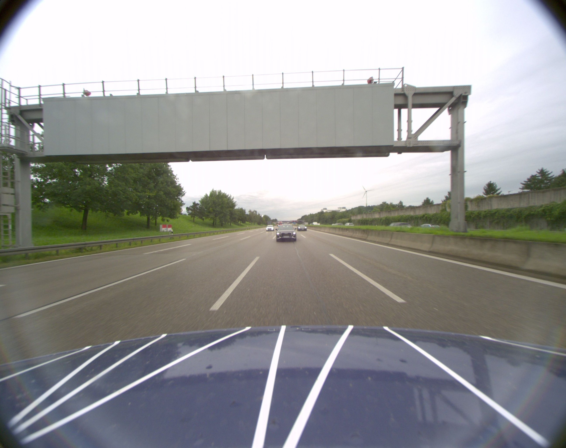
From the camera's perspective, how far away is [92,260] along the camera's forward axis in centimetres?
1080

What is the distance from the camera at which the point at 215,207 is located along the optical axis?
210ft

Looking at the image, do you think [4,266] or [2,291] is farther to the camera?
[4,266]

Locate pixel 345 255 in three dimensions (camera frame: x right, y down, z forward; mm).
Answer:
(3081, 1448, 9885)

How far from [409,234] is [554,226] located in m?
32.5

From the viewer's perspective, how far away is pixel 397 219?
202ft

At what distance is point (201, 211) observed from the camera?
6125 centimetres

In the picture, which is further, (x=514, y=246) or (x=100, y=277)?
(x=100, y=277)

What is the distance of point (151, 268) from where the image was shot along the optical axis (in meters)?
8.38

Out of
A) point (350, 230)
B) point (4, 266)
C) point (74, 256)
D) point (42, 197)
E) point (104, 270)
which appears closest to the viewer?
point (104, 270)

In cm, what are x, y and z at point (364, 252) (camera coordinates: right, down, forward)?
(417, 138, 1024)

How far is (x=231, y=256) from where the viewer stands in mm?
10866

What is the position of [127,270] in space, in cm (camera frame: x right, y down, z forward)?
(-630, 179, 799)

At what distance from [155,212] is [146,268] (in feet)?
90.6

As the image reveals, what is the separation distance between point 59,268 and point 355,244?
633 inches

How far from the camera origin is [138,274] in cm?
721

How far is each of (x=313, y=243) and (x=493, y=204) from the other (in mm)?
38994

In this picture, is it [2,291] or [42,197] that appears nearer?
[2,291]

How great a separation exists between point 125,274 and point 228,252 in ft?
17.5

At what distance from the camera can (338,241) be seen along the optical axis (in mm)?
16706

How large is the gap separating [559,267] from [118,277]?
12642 millimetres

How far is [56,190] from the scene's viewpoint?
19.6 meters

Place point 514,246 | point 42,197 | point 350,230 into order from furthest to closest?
point 42,197 → point 350,230 → point 514,246
